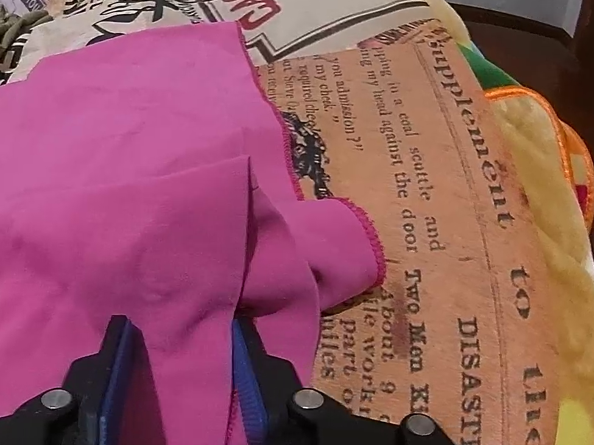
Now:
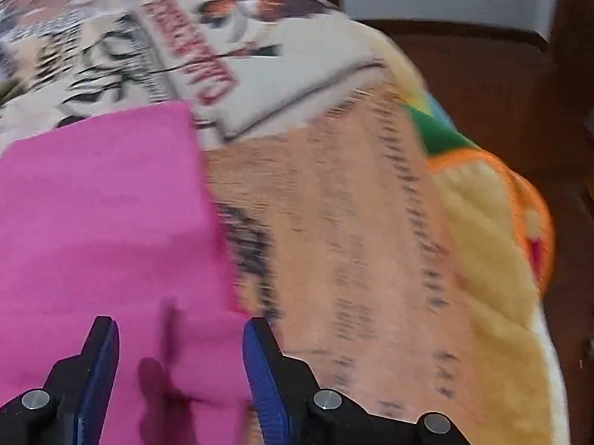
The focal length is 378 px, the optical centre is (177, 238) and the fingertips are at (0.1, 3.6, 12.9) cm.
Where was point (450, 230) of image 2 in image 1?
[509, 152]
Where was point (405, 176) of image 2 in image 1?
[460, 99]
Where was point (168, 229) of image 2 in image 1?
[217, 123]
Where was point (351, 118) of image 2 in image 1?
[399, 45]
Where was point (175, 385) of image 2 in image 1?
[226, 291]
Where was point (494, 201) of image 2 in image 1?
[544, 137]
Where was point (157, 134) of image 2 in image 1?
[202, 45]
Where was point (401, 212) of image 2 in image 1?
[460, 131]
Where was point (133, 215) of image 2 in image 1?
[177, 113]
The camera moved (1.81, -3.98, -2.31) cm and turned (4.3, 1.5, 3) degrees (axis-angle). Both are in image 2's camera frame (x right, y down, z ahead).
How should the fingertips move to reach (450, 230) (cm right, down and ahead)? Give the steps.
In image 1: (509, 152)
Lens distortion: too large to triangulate
Depth ~ 17.5 cm
Right of the camera ~ 15.6 cm
Down from the camera ~ -0.4 cm
From the fingertips = (right, down, depth) - fingertips = (15.6, -0.4, 17.5) - (0.1, 3.6, 12.9) = (15.5, -4.0, 4.6) cm
Between the fingers? no
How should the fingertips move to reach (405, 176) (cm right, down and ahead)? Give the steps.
In image 1: (460, 99)
Lens distortion: too large to triangulate
Depth ~ 20.0 cm
Right of the camera ~ 14.0 cm
Down from the camera ~ -3.8 cm
From the fingertips = (right, down, depth) - fingertips = (14.0, -3.8, 20.0) - (0.1, 3.6, 12.9) = (13.9, -7.4, 7.1) cm
Between the fingers? no
